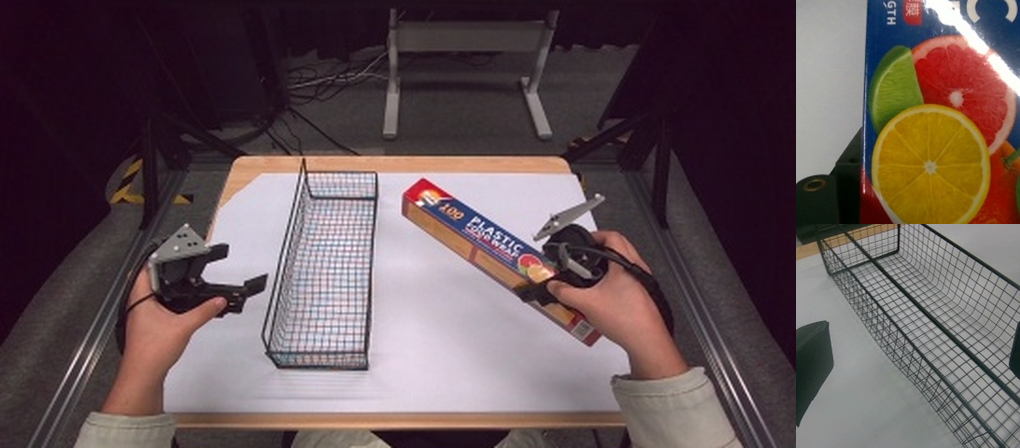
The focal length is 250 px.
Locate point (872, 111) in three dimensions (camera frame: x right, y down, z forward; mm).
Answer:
(-10, 0, 75)

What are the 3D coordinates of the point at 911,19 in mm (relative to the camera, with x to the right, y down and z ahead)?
(1, -29, 79)

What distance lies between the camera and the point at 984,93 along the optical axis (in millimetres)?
72

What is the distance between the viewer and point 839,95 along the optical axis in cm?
25.0

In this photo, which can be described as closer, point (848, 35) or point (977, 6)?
point (977, 6)

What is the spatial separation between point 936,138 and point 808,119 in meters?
0.21

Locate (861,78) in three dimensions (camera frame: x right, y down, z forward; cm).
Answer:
(-4.6, -3.3, 25.1)

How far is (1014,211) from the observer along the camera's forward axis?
0.06m

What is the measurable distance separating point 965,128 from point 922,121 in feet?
0.04

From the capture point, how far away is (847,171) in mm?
76

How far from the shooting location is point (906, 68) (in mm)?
76

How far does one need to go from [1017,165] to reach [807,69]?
0.790 ft

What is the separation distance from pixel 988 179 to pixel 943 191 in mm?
13

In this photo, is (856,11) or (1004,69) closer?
(1004,69)

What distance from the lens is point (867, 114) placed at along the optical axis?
2.96 inches

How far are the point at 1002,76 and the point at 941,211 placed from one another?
43 millimetres

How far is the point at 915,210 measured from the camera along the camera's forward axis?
2.67 inches

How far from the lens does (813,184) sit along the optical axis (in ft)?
0.23

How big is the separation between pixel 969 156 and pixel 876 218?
0.103 feet

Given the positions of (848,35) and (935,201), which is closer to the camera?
(935,201)

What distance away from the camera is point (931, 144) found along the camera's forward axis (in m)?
0.07
